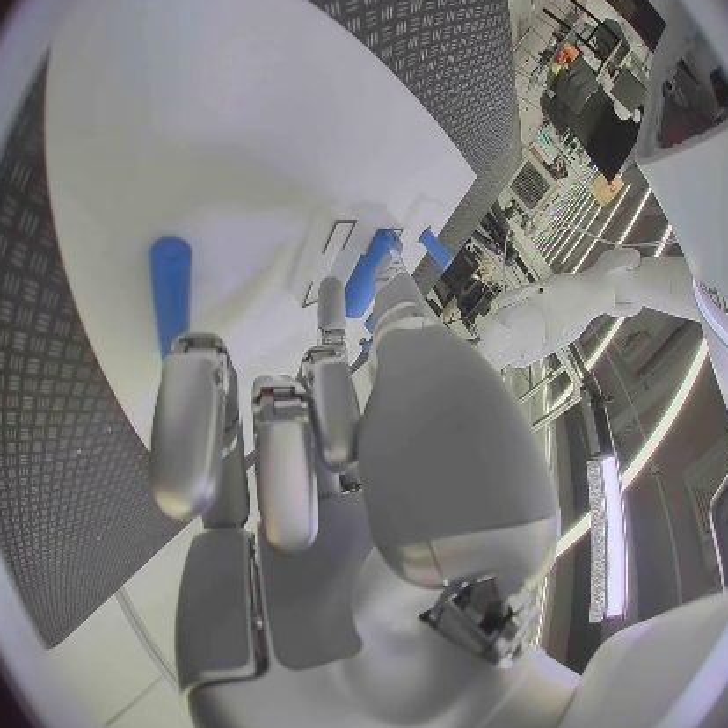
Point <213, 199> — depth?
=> From the viewpoint of this photo, point <213, 199> is 68 mm away.
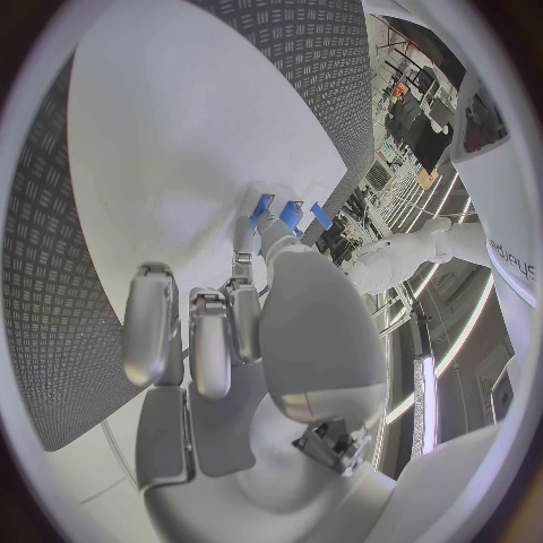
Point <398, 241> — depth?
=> From the viewpoint of this photo, point <398, 241> is 313 mm away.
